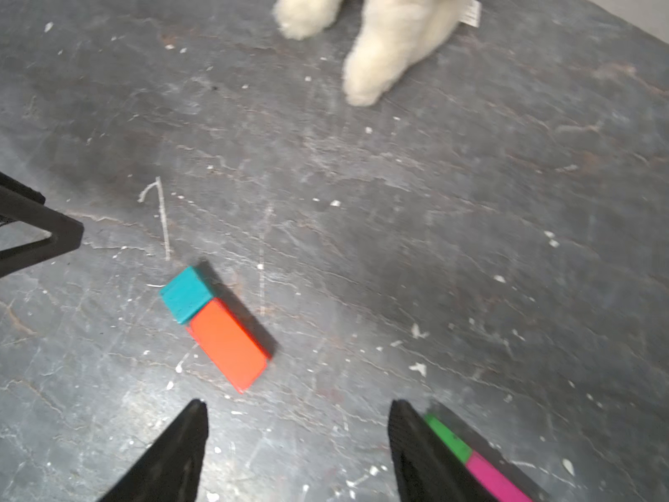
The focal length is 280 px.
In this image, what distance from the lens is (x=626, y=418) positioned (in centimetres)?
21.6

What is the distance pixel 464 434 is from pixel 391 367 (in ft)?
0.20

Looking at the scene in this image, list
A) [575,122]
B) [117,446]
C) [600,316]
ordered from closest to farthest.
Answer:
1. [117,446]
2. [600,316]
3. [575,122]

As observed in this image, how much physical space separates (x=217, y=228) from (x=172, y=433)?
17.1 centimetres

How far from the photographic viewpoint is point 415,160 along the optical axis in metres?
0.24

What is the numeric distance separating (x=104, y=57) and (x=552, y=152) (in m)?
0.41

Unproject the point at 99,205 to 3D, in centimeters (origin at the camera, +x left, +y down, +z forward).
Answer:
(20.1, -3.6, 21.8)

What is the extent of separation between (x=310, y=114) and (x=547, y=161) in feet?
0.65

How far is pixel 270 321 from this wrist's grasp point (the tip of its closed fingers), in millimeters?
122

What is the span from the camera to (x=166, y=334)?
0.20 meters

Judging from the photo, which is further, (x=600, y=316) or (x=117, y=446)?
(x=600, y=316)

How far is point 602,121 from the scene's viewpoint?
26.1 cm

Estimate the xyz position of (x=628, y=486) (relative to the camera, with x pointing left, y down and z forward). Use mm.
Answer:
(-190, 143, 208)

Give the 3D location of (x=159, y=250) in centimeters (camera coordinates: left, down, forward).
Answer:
(14.4, 0.0, 21.5)

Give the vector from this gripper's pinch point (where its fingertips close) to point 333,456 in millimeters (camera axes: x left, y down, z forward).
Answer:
(-8, 83, 102)

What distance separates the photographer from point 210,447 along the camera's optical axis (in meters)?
0.19

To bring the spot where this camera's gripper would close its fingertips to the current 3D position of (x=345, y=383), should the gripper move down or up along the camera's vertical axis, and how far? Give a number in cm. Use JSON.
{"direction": "down", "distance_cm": 3.9}

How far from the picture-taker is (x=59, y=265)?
207 millimetres

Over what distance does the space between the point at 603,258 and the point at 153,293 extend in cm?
34.6

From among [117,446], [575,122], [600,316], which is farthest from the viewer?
[575,122]

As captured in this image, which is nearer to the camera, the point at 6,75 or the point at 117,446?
the point at 117,446

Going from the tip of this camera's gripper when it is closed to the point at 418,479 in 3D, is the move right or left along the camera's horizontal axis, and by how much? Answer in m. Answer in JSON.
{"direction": "right", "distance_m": 0.033}

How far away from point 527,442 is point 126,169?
36.4 centimetres

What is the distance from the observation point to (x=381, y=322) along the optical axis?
21.6 centimetres

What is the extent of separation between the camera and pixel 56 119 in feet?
0.76

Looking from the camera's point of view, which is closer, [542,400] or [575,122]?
[542,400]

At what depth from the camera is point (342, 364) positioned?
20.8 cm
